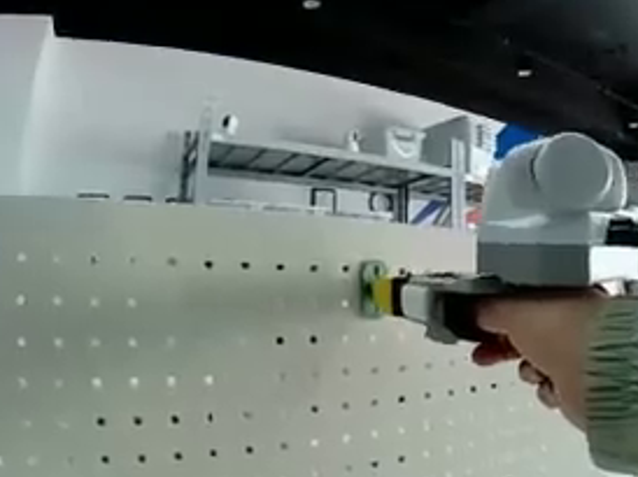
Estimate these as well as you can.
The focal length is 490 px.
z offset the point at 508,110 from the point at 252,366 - 11.4 ft
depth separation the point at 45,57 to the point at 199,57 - 1.7 ft
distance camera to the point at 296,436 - 1.1 ft
